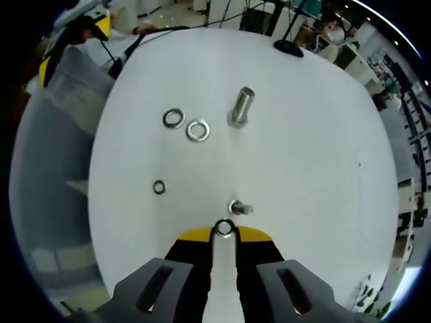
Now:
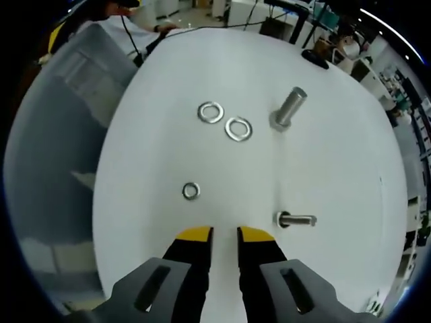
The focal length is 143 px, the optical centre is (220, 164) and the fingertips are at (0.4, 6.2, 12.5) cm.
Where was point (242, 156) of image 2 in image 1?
[202, 155]
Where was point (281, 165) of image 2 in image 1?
[237, 160]
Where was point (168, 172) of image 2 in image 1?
[141, 173]
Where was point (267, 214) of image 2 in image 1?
[223, 205]
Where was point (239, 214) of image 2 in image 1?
[199, 206]
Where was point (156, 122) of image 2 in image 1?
[131, 132]
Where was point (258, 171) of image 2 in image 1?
[215, 167]
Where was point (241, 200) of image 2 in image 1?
[200, 194]
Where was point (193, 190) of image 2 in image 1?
[161, 186]
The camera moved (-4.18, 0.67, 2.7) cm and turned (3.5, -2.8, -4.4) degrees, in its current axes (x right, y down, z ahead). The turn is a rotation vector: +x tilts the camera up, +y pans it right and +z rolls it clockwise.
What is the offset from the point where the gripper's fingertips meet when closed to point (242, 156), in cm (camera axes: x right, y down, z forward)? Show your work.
Same point in image 1: (202, 155)
Lens distortion: small
Without the rotation = (202, 155) rotated by (-3.5, 2.8, 4.4) degrees = (209, 163)
Shift in x = 209 − 242 = -33 px
Pixels from centre = 209 − 220 = -11 px
Depth = (focal length × move right − pixels from centre × move ahead) ÷ shift = (143 × (-4.18) − (-11) × 2.7) ÷ (-33) = (-597.74 − (-29.7)) ÷ (-33) = -568.04 ÷ (-33) = 17.2 cm
Right of the camera = (x − centre x) × depth ÷ focal length = (242 − 220) × 17.2 ÷ 143 = 2.6 cm
Down from the camera = (y − centre y) × depth ÷ focal length = (156 − 164) × 17.2 ÷ 143 = -1.0 cm
Offset = (right, down, depth) − fingertips = (2.6, -1.0, 17.2) − (0.4, 6.2, 12.5) = (2.2, -7.2, 4.7) cm
Between the fingers? no
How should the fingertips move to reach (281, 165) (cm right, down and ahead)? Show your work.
Same point in image 1: (237, 160)
Lens distortion: too large to triangulate
Estimated depth ≈ 16.5 cm
Right of the camera ≈ 7.5 cm
Down from the camera ≈ 0.1 cm
Offset = (right, down, depth) − fingertips = (7.5, 0.1, 16.5) − (0.4, 6.2, 12.5) = (7.1, -6.1, 4.0) cm
Between the fingers? no
